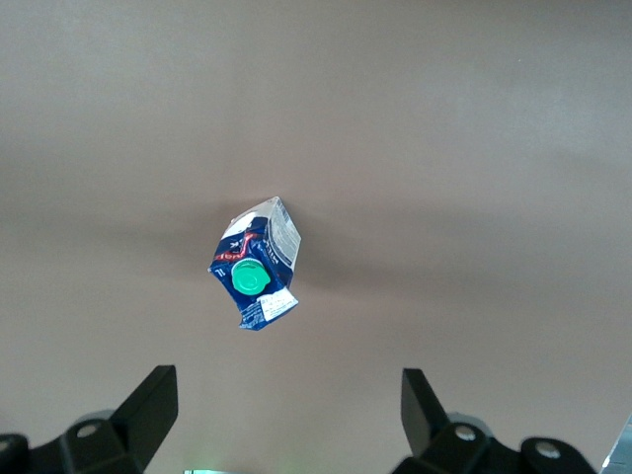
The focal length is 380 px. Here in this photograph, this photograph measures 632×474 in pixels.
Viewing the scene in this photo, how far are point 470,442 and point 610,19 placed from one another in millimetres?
586

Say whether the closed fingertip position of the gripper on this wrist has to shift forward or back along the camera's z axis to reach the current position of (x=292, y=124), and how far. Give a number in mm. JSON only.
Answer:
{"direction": "forward", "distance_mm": 326}

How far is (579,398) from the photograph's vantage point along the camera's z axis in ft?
2.122

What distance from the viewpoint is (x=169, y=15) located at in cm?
44.5

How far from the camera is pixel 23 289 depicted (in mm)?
541

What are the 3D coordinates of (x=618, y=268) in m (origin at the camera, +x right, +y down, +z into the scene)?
(0.456, 0.045, 0.574)

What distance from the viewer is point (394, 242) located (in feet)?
1.792

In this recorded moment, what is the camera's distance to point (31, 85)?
0.461 meters

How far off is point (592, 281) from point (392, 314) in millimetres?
312

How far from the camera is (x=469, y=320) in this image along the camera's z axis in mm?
591

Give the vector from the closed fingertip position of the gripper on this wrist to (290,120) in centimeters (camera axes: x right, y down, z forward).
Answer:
(-2.5, -21.0, 32.5)

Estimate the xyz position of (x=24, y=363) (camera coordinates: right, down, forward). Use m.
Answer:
(-0.450, 0.192, 0.578)

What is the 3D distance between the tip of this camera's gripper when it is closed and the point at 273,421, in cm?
53.5

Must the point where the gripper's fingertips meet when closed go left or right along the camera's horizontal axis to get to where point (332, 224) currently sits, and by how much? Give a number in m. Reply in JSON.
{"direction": "right", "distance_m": 0.030}

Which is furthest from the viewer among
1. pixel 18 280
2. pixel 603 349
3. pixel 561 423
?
pixel 561 423

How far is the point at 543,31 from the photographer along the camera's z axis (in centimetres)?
46.9

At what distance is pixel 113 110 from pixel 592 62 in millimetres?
609

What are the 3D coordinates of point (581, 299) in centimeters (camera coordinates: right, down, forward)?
(40.8, 9.5, 58.8)

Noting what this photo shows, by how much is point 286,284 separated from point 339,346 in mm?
243

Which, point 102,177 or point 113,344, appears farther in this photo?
point 113,344

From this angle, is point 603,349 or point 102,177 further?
point 603,349

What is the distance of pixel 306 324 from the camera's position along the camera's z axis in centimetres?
58.0

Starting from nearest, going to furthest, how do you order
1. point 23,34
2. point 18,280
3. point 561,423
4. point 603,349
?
point 23,34
point 18,280
point 603,349
point 561,423

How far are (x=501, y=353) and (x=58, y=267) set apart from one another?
68.1 cm

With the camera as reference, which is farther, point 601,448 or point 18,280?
point 601,448

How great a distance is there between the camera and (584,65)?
0.483 metres

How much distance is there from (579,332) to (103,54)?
2.578ft
